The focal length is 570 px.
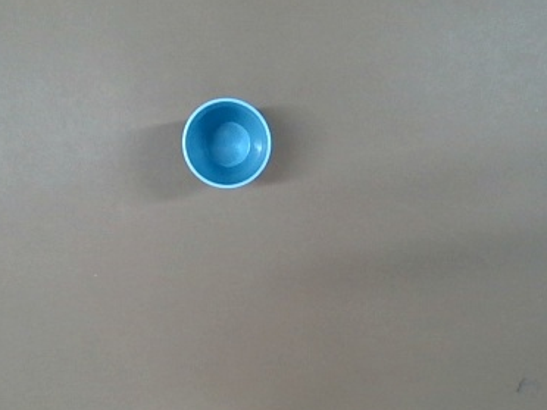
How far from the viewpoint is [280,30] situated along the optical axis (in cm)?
60.0

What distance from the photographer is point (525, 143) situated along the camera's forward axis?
0.635 metres

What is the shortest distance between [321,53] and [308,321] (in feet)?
0.940

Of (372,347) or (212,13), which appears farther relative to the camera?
(372,347)

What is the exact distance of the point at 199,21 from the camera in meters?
0.591

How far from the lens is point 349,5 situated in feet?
1.980

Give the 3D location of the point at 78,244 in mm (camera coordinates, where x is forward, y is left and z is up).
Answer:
(602, 212, -43)

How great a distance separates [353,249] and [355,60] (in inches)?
7.79

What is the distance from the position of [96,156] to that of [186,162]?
95 millimetres

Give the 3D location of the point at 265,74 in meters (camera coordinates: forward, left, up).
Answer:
(0.603, 0.010, 0.135)

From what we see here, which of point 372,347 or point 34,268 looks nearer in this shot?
point 34,268

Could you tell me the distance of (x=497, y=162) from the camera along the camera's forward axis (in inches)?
24.96

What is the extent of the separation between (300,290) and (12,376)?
0.341 metres

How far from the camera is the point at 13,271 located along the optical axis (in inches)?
23.54

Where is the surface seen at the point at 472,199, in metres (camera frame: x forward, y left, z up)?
(0.636, -0.213, 0.005)

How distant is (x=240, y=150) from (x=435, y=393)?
0.355 m

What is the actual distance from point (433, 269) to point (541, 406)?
0.698 feet

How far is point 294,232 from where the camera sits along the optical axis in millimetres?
623

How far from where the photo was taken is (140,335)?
2.028 feet

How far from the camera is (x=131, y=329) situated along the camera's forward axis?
61.7 cm
